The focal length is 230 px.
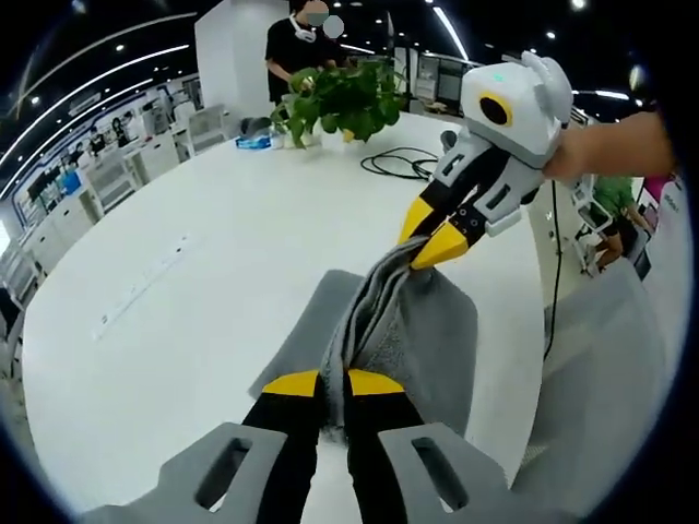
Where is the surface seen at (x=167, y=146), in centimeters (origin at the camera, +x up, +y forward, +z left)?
(123.5, 164.5, 180.8)

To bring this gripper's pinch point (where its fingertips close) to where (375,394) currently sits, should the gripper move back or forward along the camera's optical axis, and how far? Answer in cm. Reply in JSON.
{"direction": "back", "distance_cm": 4.2}

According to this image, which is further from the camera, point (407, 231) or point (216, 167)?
point (216, 167)

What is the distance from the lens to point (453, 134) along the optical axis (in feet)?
2.145

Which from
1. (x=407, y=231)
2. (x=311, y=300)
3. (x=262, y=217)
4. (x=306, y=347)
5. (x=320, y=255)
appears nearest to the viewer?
(x=407, y=231)

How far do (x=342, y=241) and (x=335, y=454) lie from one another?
0.287 m

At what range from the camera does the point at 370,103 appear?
484mm

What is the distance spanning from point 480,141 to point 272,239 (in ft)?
1.046

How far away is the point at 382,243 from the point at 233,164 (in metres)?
0.576

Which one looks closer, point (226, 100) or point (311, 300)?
point (311, 300)

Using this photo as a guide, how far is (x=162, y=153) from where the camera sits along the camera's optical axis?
1.634 meters

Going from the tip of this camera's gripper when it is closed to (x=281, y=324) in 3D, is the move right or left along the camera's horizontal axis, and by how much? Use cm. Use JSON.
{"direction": "left", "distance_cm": 6.8}

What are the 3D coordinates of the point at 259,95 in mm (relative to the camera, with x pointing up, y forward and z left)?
(2113, 2161, 1028)

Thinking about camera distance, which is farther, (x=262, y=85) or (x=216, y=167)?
(x=262, y=85)

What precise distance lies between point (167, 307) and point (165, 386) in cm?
12.3

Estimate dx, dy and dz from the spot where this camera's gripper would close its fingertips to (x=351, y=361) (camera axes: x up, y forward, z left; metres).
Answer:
(-0.006, 0.006, -0.008)

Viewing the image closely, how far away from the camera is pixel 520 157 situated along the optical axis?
0.434 feet

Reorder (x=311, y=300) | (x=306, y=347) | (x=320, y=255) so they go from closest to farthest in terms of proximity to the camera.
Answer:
(x=306, y=347)
(x=311, y=300)
(x=320, y=255)

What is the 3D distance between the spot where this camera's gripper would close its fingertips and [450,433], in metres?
0.081

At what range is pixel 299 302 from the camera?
278 millimetres

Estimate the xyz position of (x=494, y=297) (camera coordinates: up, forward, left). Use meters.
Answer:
(-0.045, 0.279, -0.217)

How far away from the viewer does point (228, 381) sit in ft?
0.667

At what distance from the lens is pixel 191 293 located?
0.283 metres

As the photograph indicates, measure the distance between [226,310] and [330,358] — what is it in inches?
7.83

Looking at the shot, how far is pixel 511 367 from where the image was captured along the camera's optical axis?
0.675 feet

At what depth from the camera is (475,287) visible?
0.959 ft

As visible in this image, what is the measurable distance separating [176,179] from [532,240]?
103.2 centimetres
